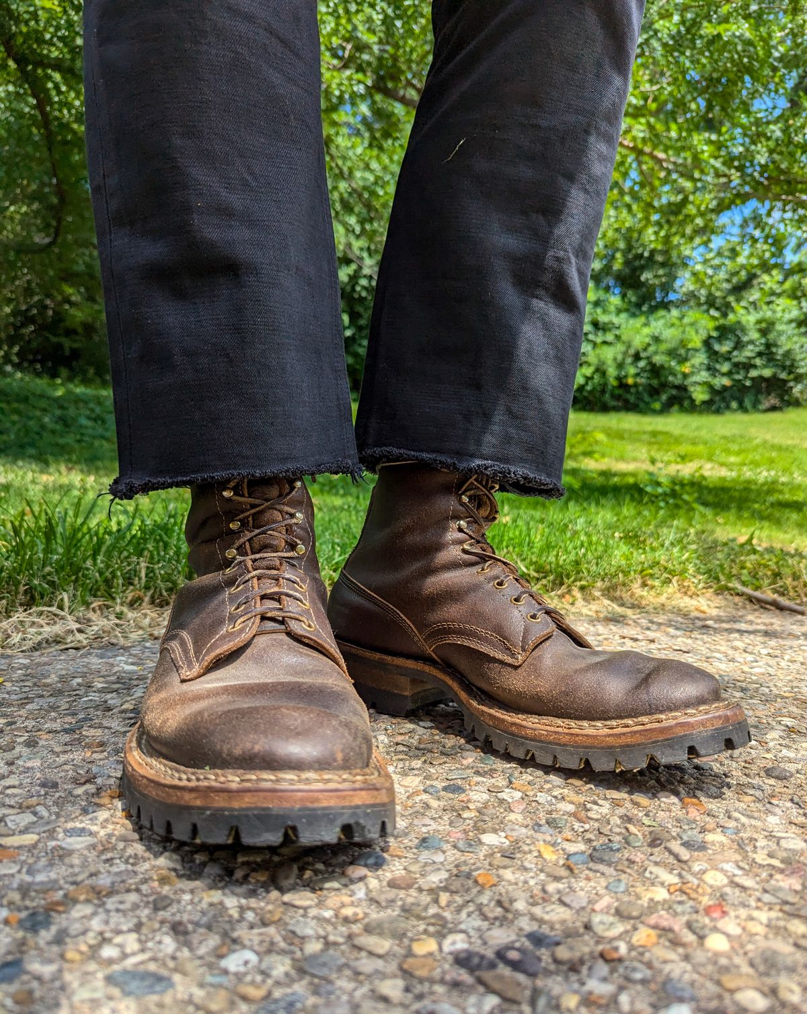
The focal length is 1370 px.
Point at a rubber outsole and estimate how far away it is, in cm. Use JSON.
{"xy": [549, 751], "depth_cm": 67.7}
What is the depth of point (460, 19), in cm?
71.2
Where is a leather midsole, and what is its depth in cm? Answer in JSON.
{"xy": [536, 723], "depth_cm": 68.3}
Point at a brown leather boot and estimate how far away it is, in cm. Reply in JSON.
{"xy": [502, 642], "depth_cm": 70.3}
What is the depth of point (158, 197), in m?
0.632
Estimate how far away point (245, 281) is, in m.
0.634
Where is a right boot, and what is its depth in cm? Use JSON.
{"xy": [254, 689], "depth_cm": 60.7}
